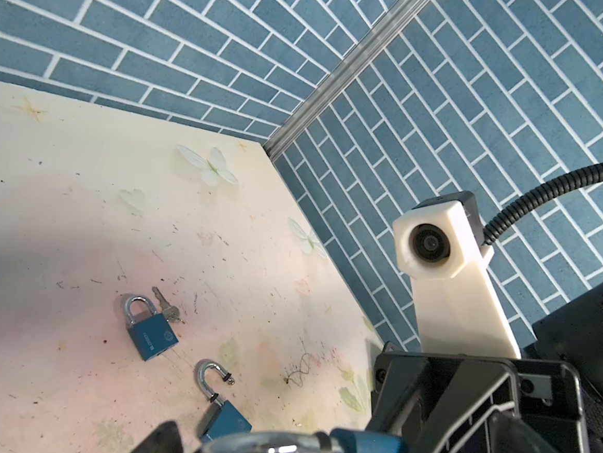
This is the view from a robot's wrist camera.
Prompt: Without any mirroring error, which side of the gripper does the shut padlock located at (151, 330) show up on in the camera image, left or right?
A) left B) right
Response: A

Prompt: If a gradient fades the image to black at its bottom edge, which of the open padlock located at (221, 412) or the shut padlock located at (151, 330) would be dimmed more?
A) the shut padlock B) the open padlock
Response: B

